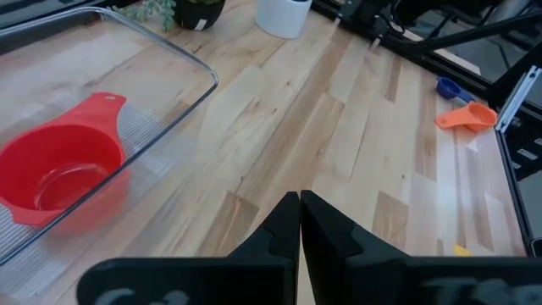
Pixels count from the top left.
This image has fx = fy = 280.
Operator: sideways offset the red measuring cup at <59, 159> vs gripper
Report lengths in mm. Format: JSON Positive means right.
Robot: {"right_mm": -205}
Operator: How much more must the gripper move forward for its fingers to be level with the red measuring cup at <59, 159>, in mm? Format: JSON
Robot: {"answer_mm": 134}
